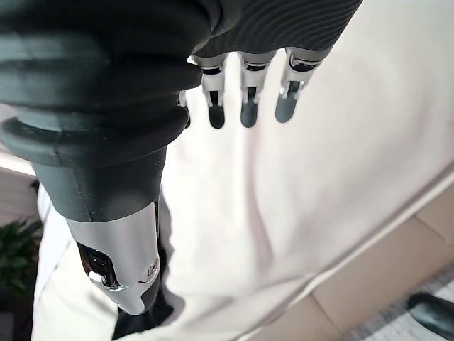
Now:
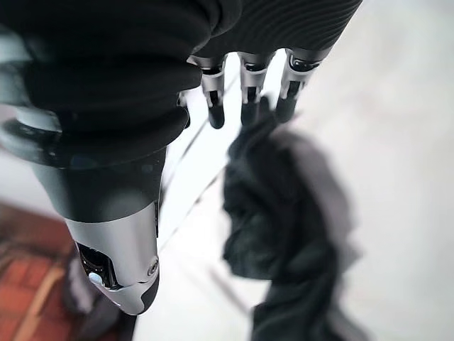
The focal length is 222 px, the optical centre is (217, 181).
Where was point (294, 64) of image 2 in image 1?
on the gripper
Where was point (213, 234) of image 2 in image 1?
hidden
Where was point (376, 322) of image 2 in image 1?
[198, 292]
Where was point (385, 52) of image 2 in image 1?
[193, 113]
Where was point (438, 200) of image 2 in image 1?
[214, 213]
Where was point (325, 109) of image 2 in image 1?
hidden
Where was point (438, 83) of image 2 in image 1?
[214, 141]
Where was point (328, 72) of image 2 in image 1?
hidden
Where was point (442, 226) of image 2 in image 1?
[217, 228]
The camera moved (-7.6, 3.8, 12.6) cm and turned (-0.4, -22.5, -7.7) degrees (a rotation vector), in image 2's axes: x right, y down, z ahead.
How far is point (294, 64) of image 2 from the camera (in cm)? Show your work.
In image 1: it moves with the camera, so can't triangulate
Depth by eye: about 10.7 cm
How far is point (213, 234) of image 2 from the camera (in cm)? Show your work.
In image 1: hidden, so can't triangulate
Depth by eye: about 46.9 cm
